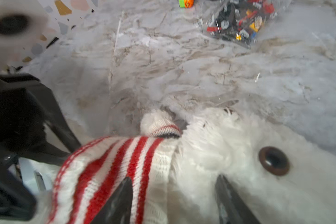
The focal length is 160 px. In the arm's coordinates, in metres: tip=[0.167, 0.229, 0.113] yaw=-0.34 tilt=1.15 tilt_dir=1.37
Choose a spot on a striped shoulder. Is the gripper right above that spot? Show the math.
Striped shoulder: pixel (111, 162)
Where the gripper would land: (176, 187)
Error right in the image ~ -0.049 m
Error up in the image ~ 0.018 m
Image right, in the arm's axes = (cos(yaw), sin(yaw)) = (cos(-0.34), sin(-0.34)) = (0.943, -0.333)
Image up, in the arm's axes = (-sin(yaw), cos(yaw)) = (0.333, 0.943)
Move = error right * image right + error up * image up = -0.049 * (0.943, -0.333) + 0.018 * (0.333, 0.943) = (-0.040, 0.033) m
Target = tip + move = (0.167, 0.229) + (-0.040, 0.033) = (0.127, 0.262) m
Length of the move = sqrt((-0.040)**2 + 0.033**2) = 0.052 m
Lined up (within 0.02 m)? 0.052 >= 0.02, so no
